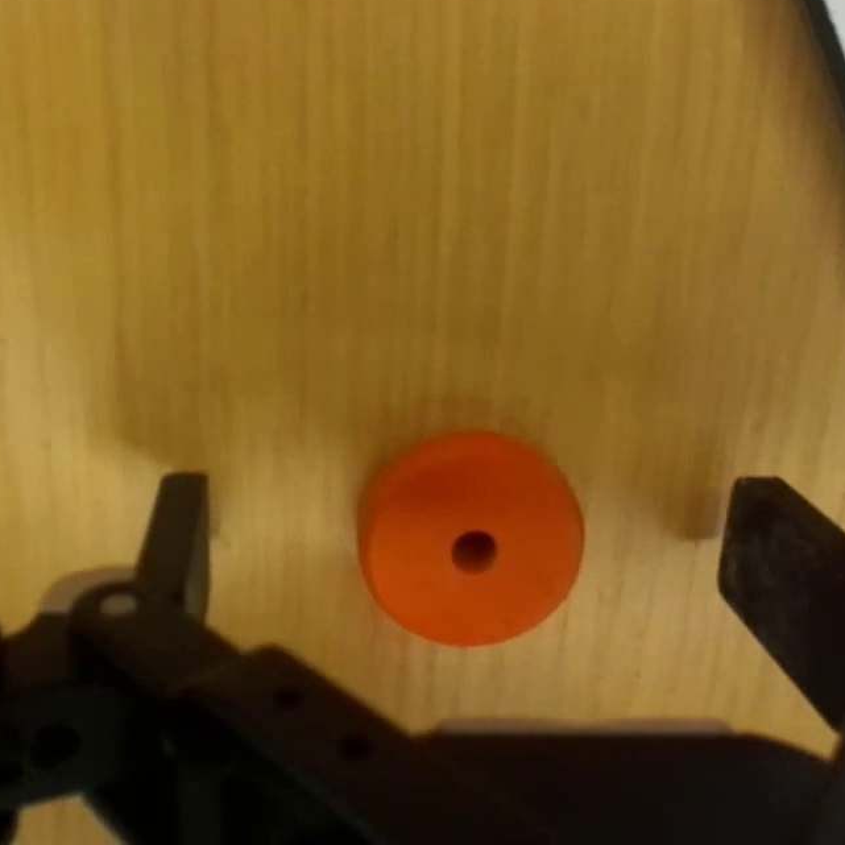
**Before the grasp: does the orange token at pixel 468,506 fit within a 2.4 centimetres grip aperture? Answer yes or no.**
No.

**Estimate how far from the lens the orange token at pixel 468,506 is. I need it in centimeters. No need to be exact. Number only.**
16

